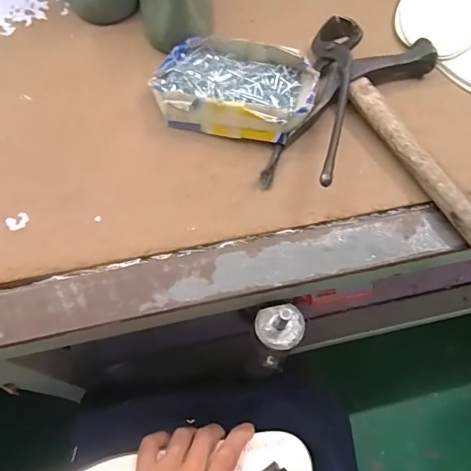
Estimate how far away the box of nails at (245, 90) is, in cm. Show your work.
Edge pixels: (152, 76), (313, 103)
Actual size ≈ 13.7 cm
Apparent size = √((313 - 152)² + (103 - 76)²) = 163 px
Focal length ≈ 460 px
Distance from the camera = focal length × actual size / apparent size = 460 × 13.7 / 163 = 38.7 cm
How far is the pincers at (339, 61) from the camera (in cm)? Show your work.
Edge pixels: (336, 15), (267, 190)
Actual size ≈ 15.6 cm
Apparent size = √((336 - 267)² + (190 - 15)²) = 188 px
Distance from the camera = focal length × actual size / apparent size = 460 × 15.6 / 188 = 38.2 cm
